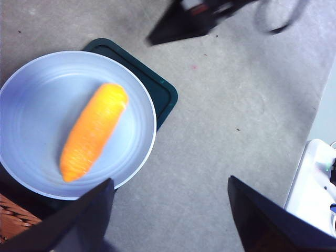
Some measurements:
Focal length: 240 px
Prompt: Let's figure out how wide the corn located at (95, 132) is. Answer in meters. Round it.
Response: Just about 0.05 m.

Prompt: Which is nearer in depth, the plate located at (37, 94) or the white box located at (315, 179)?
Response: The plate, it seems.

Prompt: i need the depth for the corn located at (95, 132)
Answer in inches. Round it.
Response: Approximately 12 in.

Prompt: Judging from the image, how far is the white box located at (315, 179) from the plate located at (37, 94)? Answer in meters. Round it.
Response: It comes to 0.47 m.

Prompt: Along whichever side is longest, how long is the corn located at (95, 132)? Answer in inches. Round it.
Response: close to 6 in

